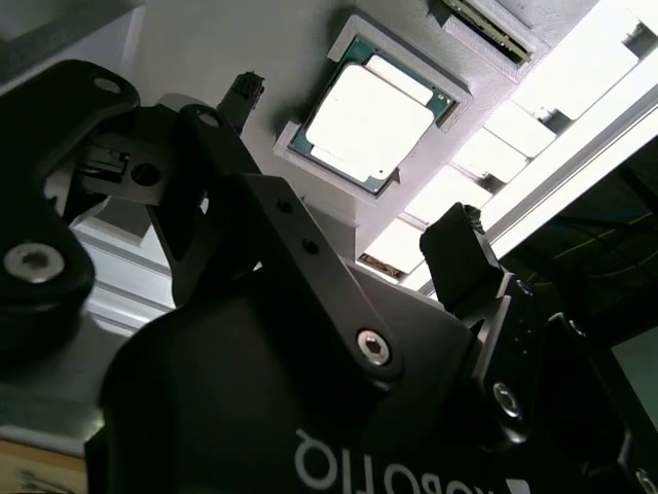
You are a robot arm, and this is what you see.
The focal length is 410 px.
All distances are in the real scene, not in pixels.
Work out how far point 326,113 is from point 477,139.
8 cm
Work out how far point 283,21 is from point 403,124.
6 cm
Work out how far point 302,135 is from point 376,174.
4 cm
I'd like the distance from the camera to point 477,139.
19 cm
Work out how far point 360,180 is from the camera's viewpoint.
19 cm
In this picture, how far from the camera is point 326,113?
17 cm
